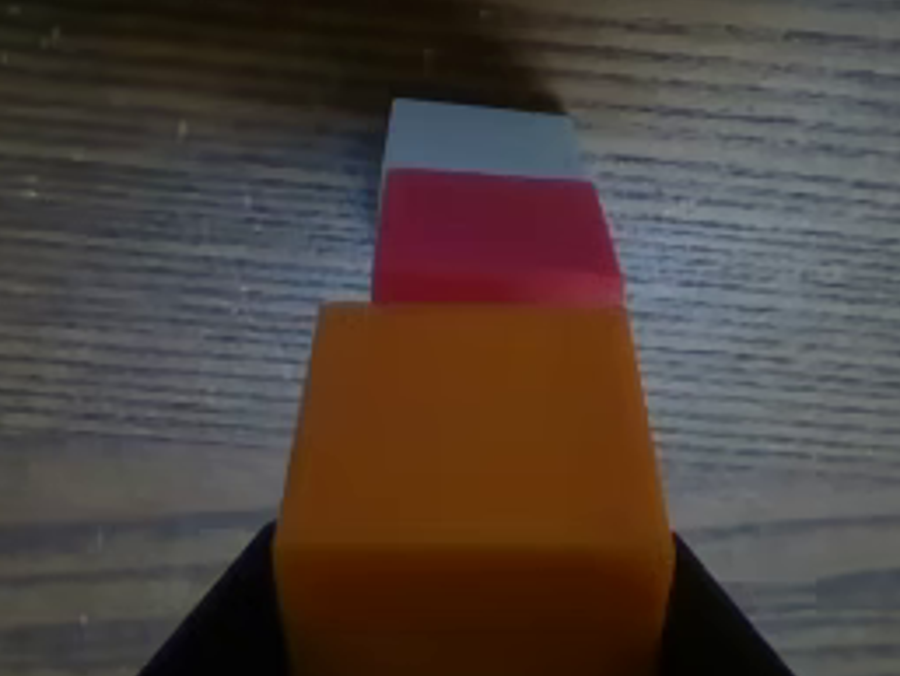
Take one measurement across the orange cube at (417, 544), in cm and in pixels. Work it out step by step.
True size ≈ 2.6 cm
Opposite edges: (274, 544), (670, 544)
Size in pixels = 670 - 274 = 396 px
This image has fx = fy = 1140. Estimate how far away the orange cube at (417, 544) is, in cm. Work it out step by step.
Distance from the camera = focal length * true size / size in pixels = 1140 * 2.6 / 396 = 7.5 cm
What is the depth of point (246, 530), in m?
0.188
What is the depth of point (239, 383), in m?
0.178
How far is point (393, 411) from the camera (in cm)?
8.5
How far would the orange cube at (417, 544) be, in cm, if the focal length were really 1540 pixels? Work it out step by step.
Distance from the camera = focal length * true size / size in pixels = 1540 * 2.6 / 396 = 10.1 cm
